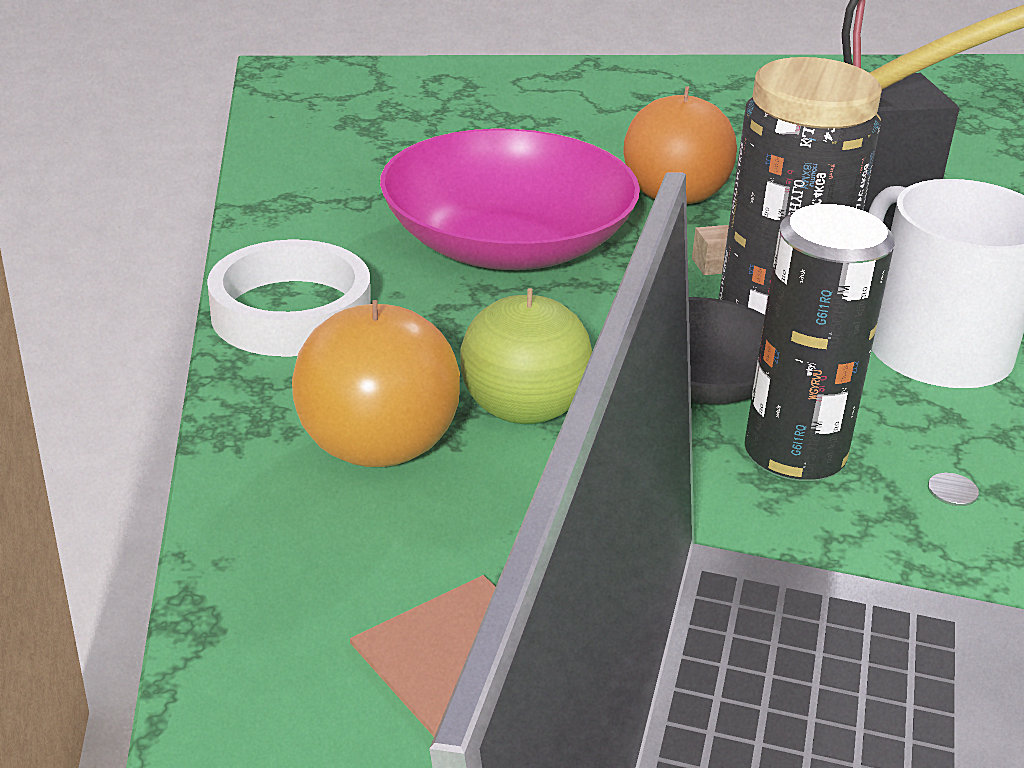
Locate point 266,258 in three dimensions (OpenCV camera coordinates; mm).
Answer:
(-148, -76, 836)

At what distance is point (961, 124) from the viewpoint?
109.1 cm

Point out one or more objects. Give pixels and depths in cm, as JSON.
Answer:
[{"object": "jar", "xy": [796, 160], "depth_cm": 74.0}, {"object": "coin", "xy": [953, 489], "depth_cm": 69.9}]

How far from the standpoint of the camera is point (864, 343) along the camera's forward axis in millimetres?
658

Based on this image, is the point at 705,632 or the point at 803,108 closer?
the point at 705,632

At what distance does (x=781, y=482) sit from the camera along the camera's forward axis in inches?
27.63

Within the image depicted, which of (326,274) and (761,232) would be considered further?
(326,274)

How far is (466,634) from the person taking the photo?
0.600 metres

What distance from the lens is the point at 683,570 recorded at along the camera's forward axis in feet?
2.005

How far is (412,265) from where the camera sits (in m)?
0.872

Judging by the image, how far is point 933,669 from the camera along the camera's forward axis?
0.579 metres

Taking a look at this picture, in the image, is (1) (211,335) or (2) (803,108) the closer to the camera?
(2) (803,108)

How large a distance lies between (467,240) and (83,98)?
243.6 cm

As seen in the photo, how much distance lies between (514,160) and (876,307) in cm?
36.2

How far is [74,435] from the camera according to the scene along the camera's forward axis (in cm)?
200.9

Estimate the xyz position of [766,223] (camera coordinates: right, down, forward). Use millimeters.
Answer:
(141, -89, 767)

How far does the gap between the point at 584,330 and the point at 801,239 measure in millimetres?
133

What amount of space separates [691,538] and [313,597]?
0.172 metres
